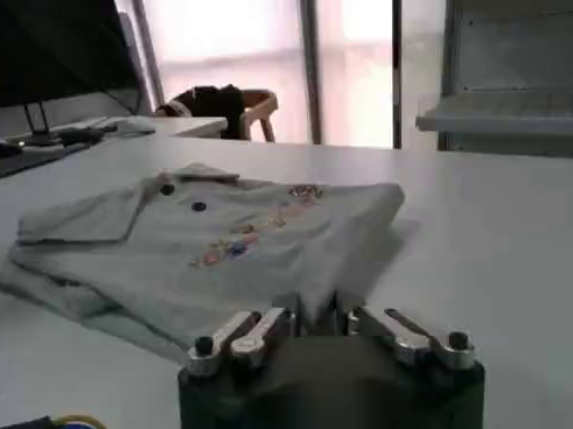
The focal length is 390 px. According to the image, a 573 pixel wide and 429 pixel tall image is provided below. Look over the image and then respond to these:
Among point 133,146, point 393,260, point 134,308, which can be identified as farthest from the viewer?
point 133,146

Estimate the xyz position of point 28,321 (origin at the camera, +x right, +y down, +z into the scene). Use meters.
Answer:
(-0.171, 0.071, 0.263)

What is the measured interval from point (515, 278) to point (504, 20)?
3.962 feet

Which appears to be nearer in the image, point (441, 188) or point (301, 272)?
point (301, 272)

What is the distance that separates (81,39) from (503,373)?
1212mm

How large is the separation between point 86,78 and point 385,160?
932mm

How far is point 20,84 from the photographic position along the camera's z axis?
3.224ft

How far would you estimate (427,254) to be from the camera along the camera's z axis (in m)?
0.273

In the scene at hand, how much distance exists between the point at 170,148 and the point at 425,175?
1.547 ft

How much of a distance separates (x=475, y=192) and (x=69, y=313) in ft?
1.160

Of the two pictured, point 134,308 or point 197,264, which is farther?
point 197,264

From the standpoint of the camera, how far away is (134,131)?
35.45 inches

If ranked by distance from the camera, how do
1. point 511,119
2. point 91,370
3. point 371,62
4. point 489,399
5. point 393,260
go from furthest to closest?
point 371,62, point 511,119, point 393,260, point 91,370, point 489,399

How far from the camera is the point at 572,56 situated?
106.6 centimetres

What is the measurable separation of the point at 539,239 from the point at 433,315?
123mm

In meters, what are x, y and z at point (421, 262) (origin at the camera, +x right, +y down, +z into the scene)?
(0.095, 0.034, 0.264)

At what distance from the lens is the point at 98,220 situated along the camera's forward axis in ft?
1.143

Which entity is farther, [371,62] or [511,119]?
[371,62]

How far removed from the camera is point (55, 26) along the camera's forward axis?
3.314 feet

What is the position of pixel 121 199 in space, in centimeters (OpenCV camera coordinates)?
(-15.0, -1.3, 36.2)

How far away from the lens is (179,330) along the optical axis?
8.85 inches

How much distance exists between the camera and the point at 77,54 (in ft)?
3.451

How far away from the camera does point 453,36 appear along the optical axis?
4.017ft
